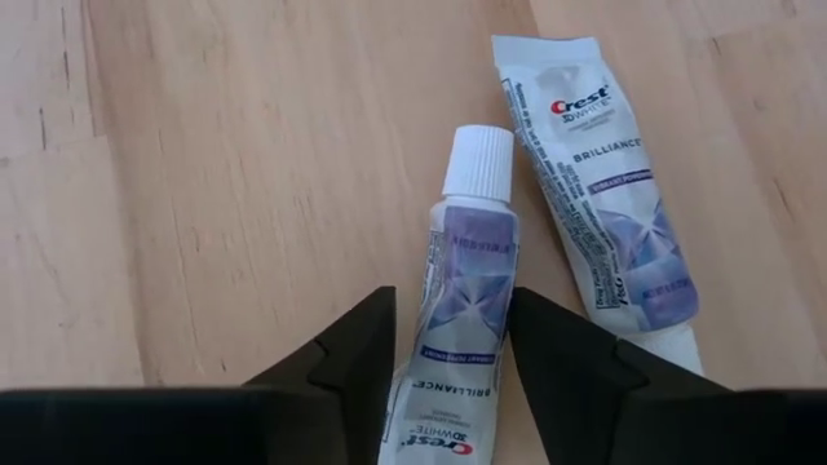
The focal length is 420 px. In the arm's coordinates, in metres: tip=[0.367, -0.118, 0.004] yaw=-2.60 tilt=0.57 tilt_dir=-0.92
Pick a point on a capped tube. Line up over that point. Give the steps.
Capped tube: at (473, 286)
Spot straight below the gripper: (455, 309)
Gap right in the picture ~ 0.004 m
Gap up in the picture ~ 0.005 m
Picture right, in the arm's axes = (cos(yaw), sin(yaw)) = (cos(-2.60), sin(-2.60)) = (-0.857, -0.516)
Picture up, in the arm's axes = (-sin(yaw), cos(yaw)) = (0.516, -0.857)
Move = gap right * picture right + gap up * picture up = 0.004 * (-0.857, -0.516) + 0.005 * (0.516, -0.857) = (-0.001, -0.006) m
Target = tip + move = (0.367, -0.118) + (-0.001, -0.006) = (0.366, -0.124) m
Length of the move = sqrt((-0.001)**2 + (-0.006)**2) = 0.006 m
Lined up before moving (within 0.02 m)? 0.006 < 0.02, so yes
